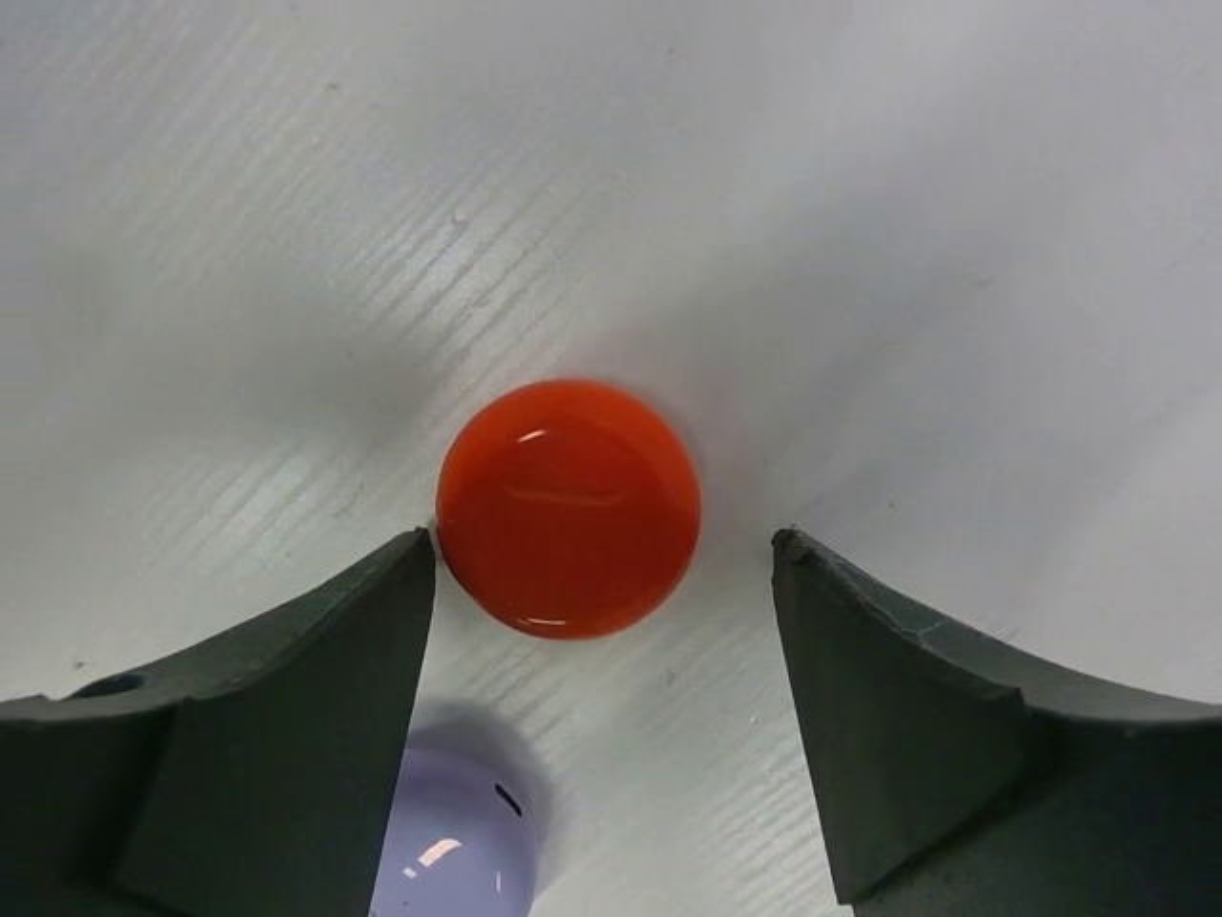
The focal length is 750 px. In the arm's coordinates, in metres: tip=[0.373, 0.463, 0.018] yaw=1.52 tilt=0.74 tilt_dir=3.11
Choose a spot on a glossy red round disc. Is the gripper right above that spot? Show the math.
Glossy red round disc: at (568, 507)
Where the gripper would land: (601, 545)
Offset right in the image ~ -0.006 m
Offset up in the image ~ 0.011 m
Image right, in the arm's axes = (cos(yaw), sin(yaw)) = (cos(1.52), sin(1.52)) = (0.051, 0.999)
Image up, in the arm's axes = (-sin(yaw), cos(yaw)) = (-0.999, 0.051)
Move = offset right * image right + offset up * image up = -0.006 * (0.051, 0.999) + 0.011 * (-0.999, 0.051) = (-0.011, -0.005) m
Goal = tip + move = (0.373, 0.463) + (-0.011, -0.005) = (0.362, 0.458) m
Distance to move = sqrt((-0.011)**2 + (-0.005)**2) = 0.012 m
Lined up (within 0.02 m)? 0.012 < 0.02, so yes
